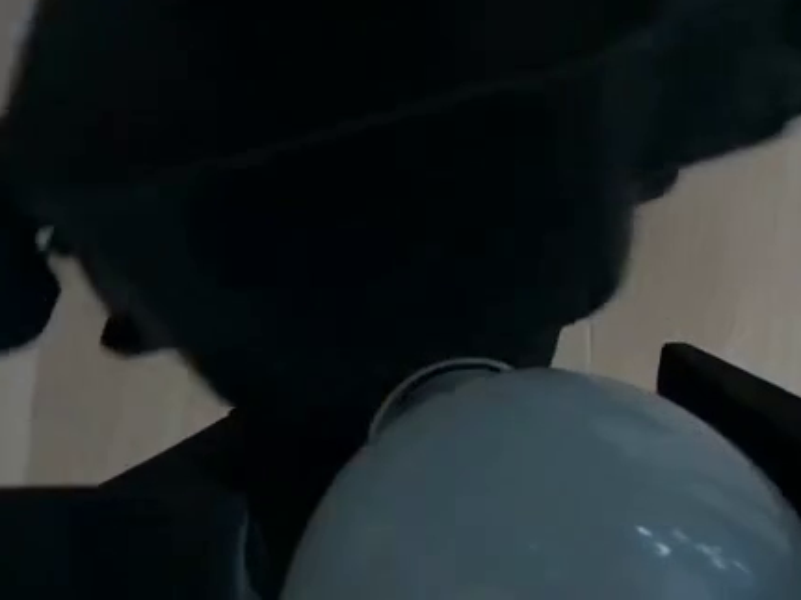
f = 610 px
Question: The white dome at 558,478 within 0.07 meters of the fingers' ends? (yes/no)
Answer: Yes

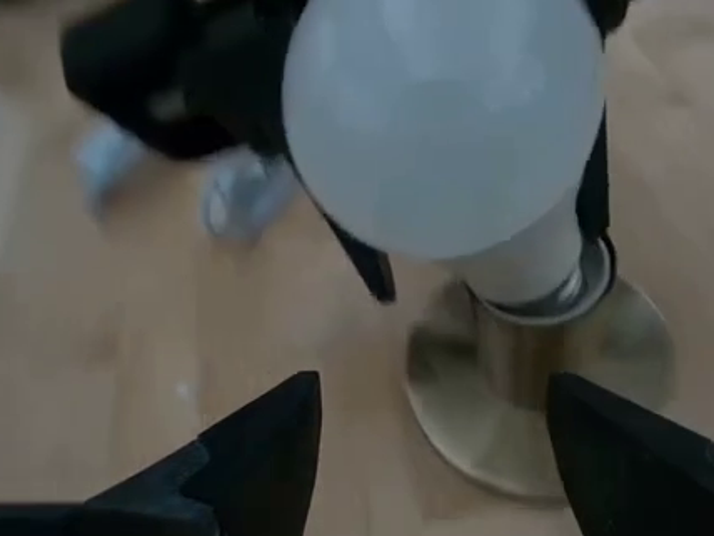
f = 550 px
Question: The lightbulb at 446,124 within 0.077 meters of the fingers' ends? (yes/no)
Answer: Yes

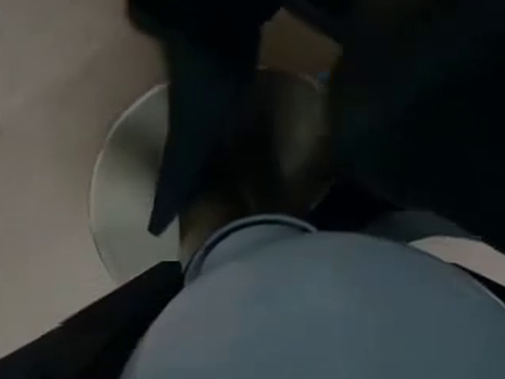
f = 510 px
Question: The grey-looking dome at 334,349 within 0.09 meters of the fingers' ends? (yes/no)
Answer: Yes

